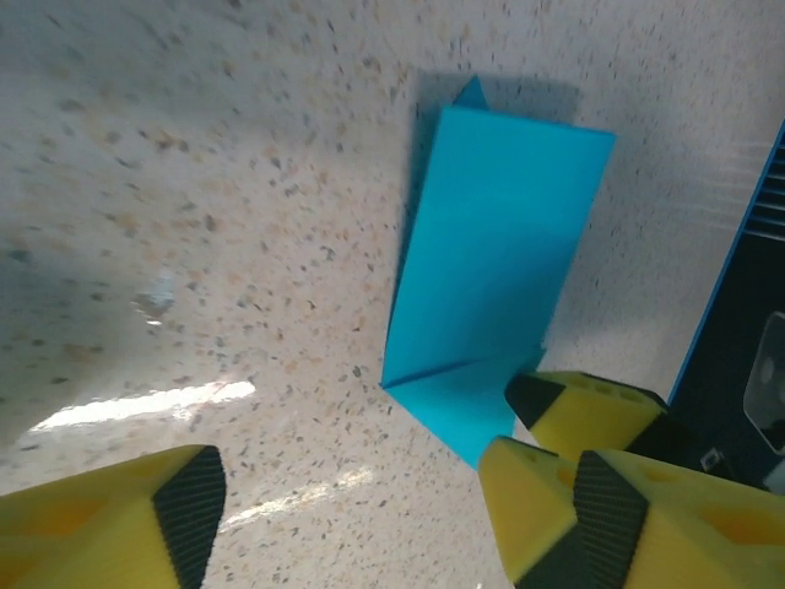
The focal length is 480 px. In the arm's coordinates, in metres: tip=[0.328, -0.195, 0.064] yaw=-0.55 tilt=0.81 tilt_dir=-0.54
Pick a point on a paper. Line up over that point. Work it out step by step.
Paper: at (510, 180)
Where the gripper would land: (253, 359)
Error right in the picture: about 0.100 m
Error up in the picture: about 0.033 m
Picture right, in the arm's axes = (cos(yaw), sin(yaw)) = (cos(-0.55), sin(-0.55)) = (0.853, -0.523)
Picture up, in the arm's axes = (-sin(yaw), cos(yaw)) = (0.523, 0.853)
Move = error right * picture right + error up * picture up = 0.100 * (0.853, -0.523) + 0.033 * (0.523, 0.853) = (0.103, -0.024) m
Goal = tip + move = (0.328, -0.195) + (0.103, -0.024) = (0.431, -0.219) m
Length of the move = sqrt(0.103^2 + (-0.024)^2) = 0.106 m
Already lined up (within 0.02 m)? 0.106 >= 0.02, so no
